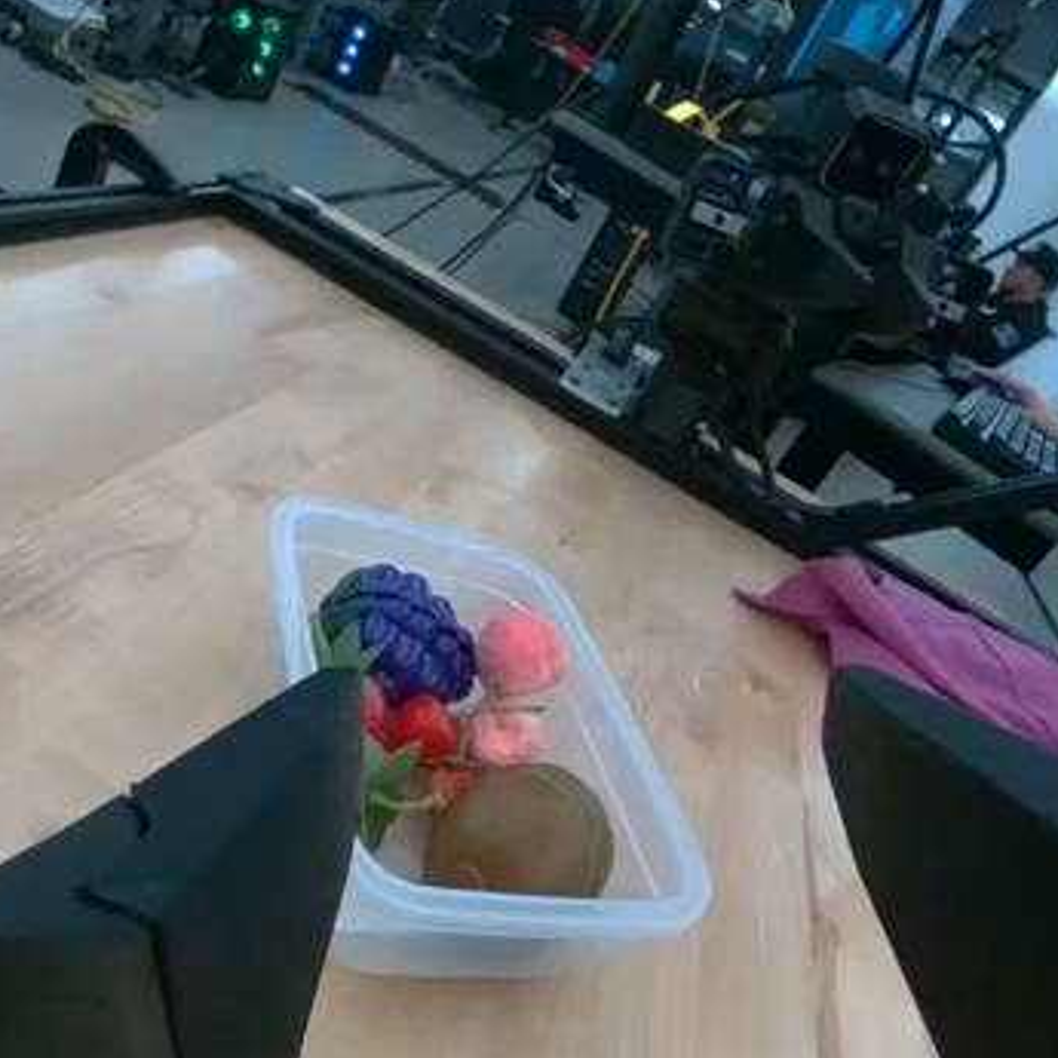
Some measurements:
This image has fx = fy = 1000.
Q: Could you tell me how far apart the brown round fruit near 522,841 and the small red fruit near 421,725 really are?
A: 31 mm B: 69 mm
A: B
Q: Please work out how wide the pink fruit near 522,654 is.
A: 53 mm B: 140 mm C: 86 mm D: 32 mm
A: D
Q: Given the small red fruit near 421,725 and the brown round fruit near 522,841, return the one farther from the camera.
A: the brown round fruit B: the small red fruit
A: B
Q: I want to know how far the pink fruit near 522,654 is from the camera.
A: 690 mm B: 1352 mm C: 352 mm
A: C
